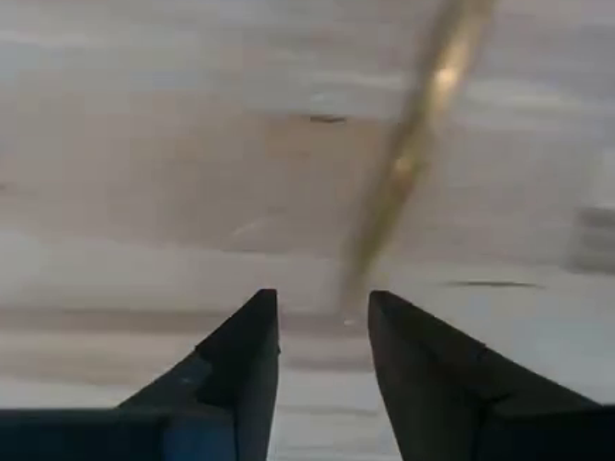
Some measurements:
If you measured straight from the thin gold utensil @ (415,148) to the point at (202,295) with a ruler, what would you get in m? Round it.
0.08 m.
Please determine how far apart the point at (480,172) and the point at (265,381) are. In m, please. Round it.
0.10 m.
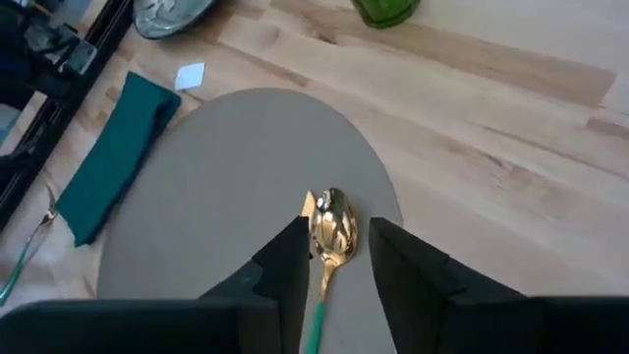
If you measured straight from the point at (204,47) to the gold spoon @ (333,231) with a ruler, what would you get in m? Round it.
0.33 m.
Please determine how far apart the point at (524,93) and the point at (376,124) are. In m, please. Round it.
0.12 m.
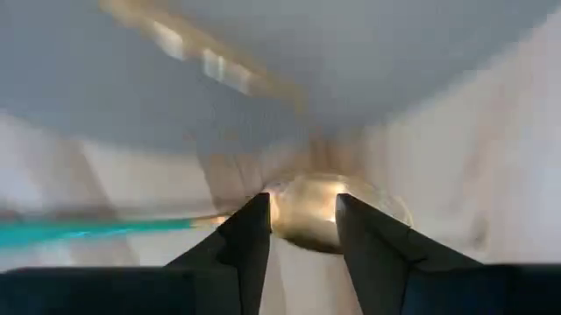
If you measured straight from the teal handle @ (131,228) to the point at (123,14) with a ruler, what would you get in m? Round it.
0.09 m.
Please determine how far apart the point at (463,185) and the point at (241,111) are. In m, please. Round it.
0.11 m.
